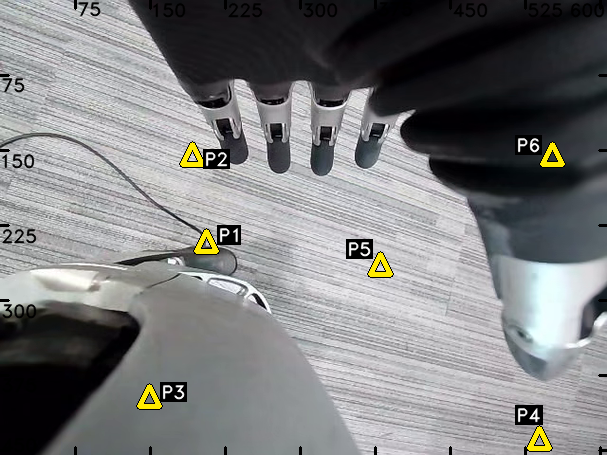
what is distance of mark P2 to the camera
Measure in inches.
Approx. 22.5 in

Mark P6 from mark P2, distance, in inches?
Approx. 23.8 in

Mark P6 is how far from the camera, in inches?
Approx. 2.2 in

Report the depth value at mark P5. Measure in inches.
Approx. 26.1 in

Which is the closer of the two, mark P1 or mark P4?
Mark P1

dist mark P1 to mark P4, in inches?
Approx. 39.2 in

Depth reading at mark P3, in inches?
Approx. 3.6 in

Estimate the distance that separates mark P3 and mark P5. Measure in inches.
Approx. 24.0 in

